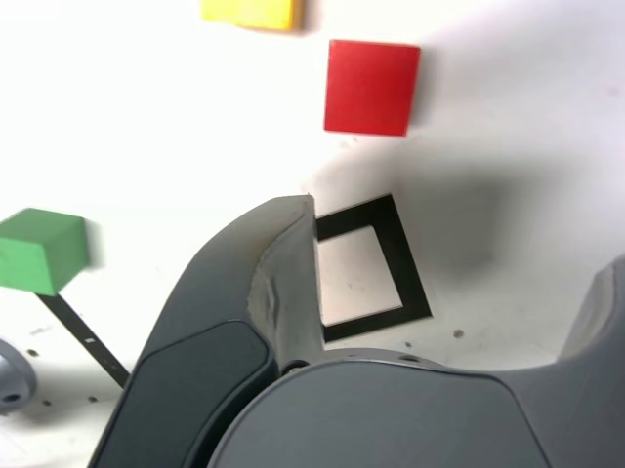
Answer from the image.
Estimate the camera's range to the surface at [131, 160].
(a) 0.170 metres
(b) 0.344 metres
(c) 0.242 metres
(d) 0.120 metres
(c) 0.242 metres

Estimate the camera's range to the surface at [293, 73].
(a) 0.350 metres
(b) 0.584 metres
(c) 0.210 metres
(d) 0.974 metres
(c) 0.210 metres

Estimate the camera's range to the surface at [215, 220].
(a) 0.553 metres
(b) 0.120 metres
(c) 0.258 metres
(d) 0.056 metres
(c) 0.258 metres

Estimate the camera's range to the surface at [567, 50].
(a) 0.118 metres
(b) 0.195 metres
(b) 0.195 metres

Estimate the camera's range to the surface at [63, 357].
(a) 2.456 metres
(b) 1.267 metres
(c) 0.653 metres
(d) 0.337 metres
(d) 0.337 metres

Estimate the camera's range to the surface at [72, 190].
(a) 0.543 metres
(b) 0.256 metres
(b) 0.256 metres

